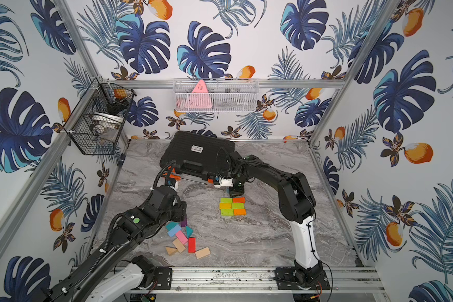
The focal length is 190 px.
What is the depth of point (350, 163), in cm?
93.2
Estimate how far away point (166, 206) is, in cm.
56.5
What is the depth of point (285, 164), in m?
1.13
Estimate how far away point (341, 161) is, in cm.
100.0
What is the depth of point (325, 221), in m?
0.91
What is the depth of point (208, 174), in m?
1.00
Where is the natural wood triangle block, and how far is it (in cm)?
(170, 250), 81.1 cm
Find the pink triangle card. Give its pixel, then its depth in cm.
(199, 95), 94.0 cm
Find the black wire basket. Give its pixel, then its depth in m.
(96, 126), 0.847 m
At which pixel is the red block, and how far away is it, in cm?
(192, 240), 84.8 cm
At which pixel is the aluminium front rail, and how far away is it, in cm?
(185, 279), 77.1 cm
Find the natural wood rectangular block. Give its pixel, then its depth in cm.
(200, 253), 81.5 cm
